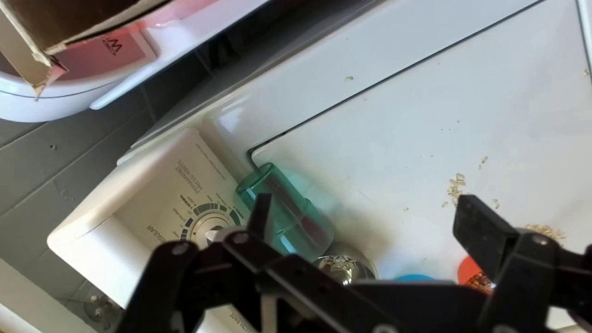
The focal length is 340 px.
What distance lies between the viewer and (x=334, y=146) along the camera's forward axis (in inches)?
18.85

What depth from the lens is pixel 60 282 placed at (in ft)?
1.828

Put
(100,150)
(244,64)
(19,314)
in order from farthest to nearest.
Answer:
(100,150), (244,64), (19,314)

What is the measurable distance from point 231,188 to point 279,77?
16.9 centimetres

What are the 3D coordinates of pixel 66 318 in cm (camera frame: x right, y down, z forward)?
(-30.6, 20.0, 44.9)

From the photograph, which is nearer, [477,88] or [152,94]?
[477,88]

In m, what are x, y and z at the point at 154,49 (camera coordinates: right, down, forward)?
(-0.180, -0.148, 0.425)

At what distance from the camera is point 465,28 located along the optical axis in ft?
1.284

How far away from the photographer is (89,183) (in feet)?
2.198

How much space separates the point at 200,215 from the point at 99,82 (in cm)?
19.3

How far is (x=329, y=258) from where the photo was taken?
537 mm

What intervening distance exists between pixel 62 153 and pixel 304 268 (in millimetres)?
716

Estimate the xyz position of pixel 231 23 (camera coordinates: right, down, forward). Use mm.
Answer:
(-80, -173, 407)

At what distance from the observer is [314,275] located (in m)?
0.089

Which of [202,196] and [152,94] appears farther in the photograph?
[152,94]

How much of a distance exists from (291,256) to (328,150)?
0.391 m

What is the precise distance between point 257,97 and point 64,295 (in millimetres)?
458

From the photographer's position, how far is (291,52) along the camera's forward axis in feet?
1.390

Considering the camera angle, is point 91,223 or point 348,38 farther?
point 348,38

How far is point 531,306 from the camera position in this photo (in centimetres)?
7.7

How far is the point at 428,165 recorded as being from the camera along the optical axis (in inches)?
18.90

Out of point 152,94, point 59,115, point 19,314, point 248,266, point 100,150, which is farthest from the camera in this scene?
point 152,94

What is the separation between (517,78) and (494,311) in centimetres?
43.3
